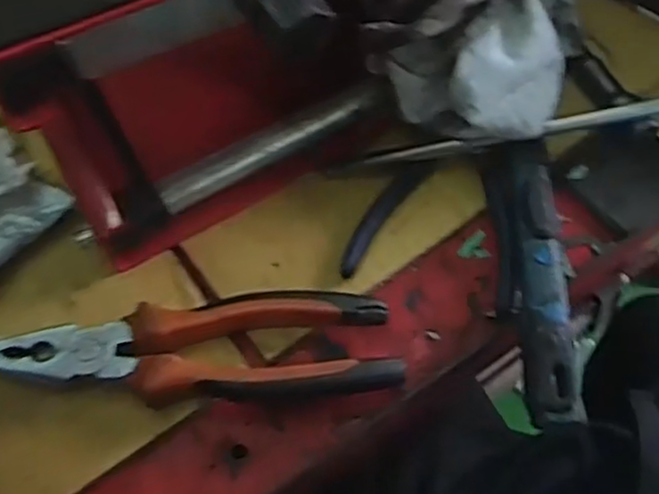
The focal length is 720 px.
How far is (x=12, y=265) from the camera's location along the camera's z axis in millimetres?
399

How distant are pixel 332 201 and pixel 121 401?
149 mm

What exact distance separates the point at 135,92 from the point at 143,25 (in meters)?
0.131

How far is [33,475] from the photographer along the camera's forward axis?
34.6 cm

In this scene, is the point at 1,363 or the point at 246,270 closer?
the point at 1,363

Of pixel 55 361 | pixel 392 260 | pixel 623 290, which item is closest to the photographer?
pixel 55 361

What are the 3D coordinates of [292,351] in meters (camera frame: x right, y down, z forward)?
(-0.019, 0.053, 0.366)

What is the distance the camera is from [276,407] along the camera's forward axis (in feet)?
1.159

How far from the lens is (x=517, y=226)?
370 millimetres

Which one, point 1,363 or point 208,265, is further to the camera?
point 208,265

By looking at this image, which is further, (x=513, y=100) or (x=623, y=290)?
(x=623, y=290)

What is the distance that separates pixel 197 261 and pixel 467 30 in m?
0.188

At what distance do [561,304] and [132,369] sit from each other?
0.211 meters

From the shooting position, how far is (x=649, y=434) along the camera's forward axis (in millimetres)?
601

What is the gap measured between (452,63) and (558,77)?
5.6 centimetres

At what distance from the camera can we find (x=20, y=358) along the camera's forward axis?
1.166 ft

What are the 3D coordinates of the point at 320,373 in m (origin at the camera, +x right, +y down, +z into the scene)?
(-0.004, 0.060, 0.343)

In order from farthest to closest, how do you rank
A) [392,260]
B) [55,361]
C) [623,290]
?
[623,290] > [392,260] > [55,361]

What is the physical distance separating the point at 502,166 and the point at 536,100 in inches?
1.52

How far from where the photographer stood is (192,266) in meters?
0.394

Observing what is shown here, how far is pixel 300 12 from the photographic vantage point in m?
0.273

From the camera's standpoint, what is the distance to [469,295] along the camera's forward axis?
1.244 feet

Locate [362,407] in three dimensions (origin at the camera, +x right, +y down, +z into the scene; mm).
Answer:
(16, 79, 351)
